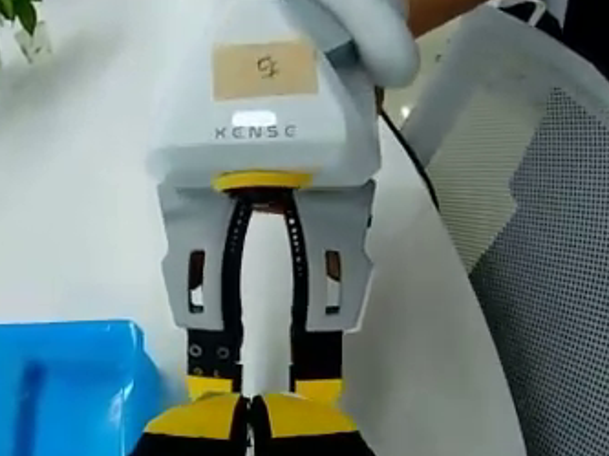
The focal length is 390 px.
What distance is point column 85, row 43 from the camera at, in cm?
Approximately 62.4 cm

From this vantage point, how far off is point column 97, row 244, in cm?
Approximately 29.2 cm

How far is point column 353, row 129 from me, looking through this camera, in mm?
Approximately 92 mm

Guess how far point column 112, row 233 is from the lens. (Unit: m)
Approximately 0.300 m

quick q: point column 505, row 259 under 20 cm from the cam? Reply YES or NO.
NO

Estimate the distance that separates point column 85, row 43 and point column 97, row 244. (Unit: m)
Approximately 0.575 m

